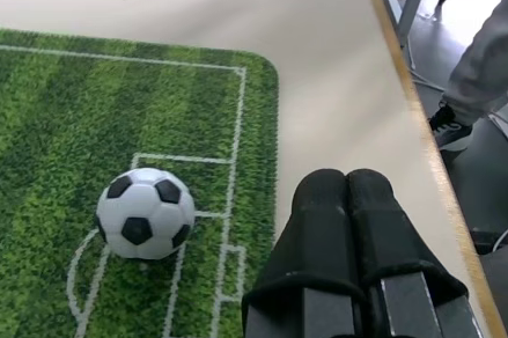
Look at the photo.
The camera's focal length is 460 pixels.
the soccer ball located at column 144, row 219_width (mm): 24
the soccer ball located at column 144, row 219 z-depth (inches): 4.4
